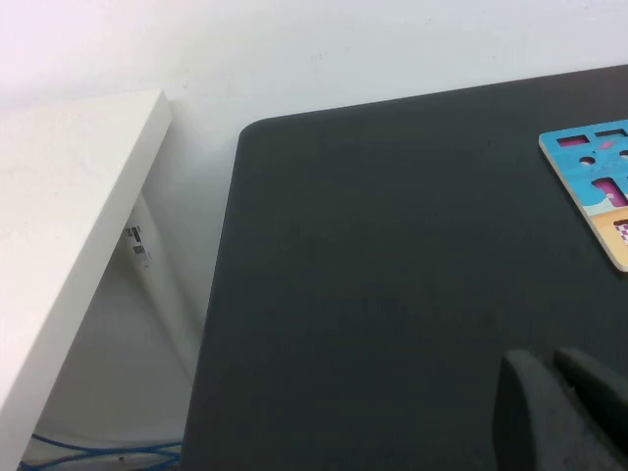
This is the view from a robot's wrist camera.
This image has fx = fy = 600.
| the point at (168, 236) camera distance | 774 millimeters. |
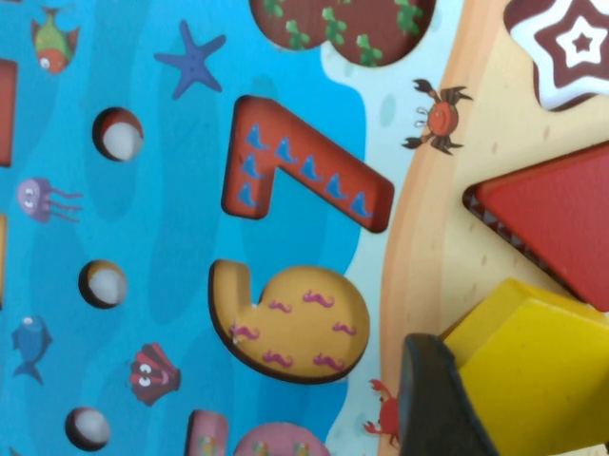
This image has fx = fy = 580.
| the point at (241, 61) camera distance | 125 millimeters. |
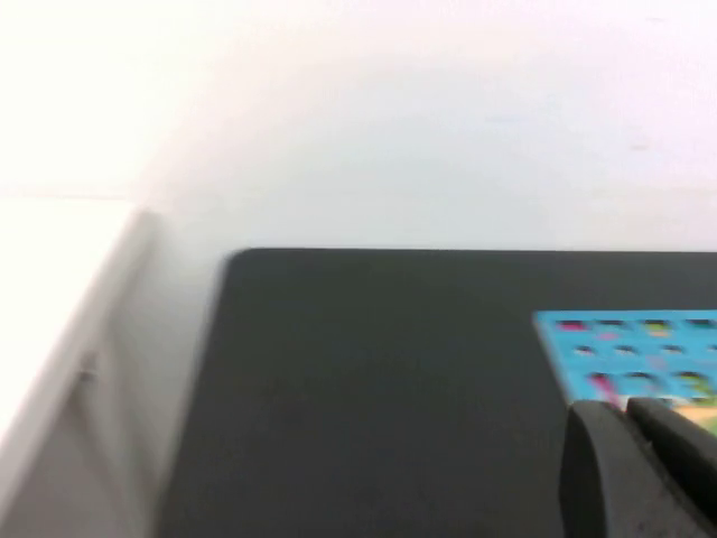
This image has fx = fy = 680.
| the point at (50, 370) camera distance | 482 millimeters. |
